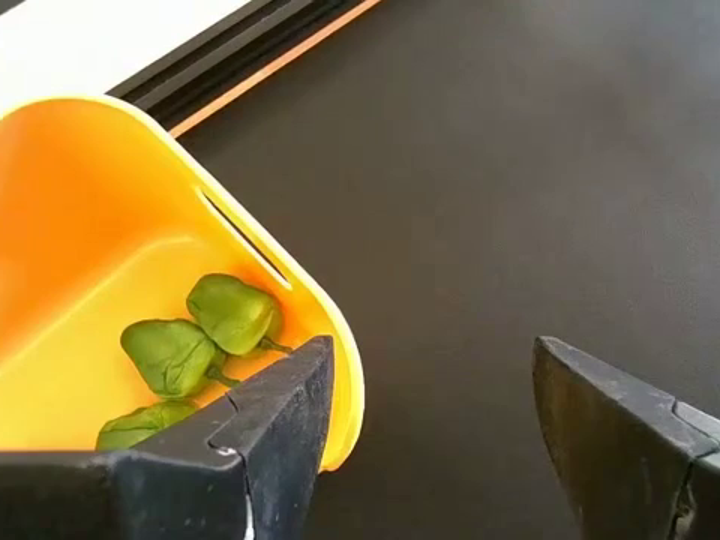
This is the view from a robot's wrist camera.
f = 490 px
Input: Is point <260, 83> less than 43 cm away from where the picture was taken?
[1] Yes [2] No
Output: 1
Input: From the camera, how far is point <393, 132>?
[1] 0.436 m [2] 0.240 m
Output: 2
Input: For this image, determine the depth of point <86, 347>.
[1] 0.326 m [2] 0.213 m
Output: 2
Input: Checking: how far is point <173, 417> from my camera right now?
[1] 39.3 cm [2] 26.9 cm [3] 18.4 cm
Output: 3
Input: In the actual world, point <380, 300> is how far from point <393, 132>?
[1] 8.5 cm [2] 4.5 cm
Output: 1
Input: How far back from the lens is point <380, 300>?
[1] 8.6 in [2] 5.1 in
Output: 1
